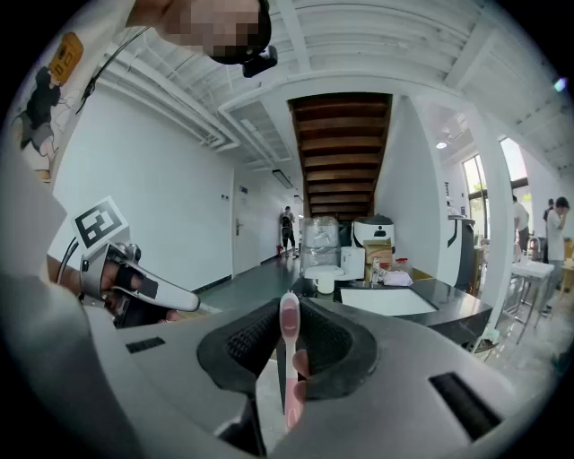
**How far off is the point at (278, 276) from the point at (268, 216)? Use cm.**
Around 188.5 cm.

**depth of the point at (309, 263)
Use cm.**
Around 191.2 cm.

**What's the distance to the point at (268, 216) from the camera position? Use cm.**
Around 398.8 cm.

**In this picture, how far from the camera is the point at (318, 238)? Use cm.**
Around 191.1 cm.

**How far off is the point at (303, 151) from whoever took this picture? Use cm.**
Around 200.2 cm.

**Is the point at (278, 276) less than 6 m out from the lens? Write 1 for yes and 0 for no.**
1

